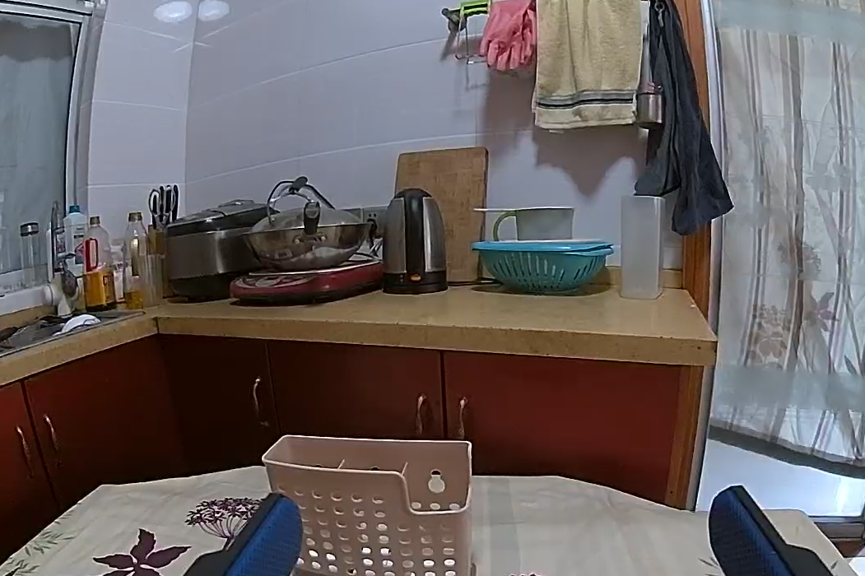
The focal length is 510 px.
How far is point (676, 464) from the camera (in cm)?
74.6
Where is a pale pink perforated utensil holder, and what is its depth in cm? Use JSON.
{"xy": [386, 509], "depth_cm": 40.6}
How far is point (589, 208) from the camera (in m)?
1.207
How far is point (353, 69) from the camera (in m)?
1.272
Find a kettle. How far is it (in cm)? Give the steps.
Position in the image: (414, 224)
Edge pixels: (383, 240), (444, 240)
Span in pixels = 444 − 383 = 61 px
Actual span ≈ 13.6 cm
Distance = focal length × actual span / span in pixels = 510 × 13.6 / 61 = 113.7 cm
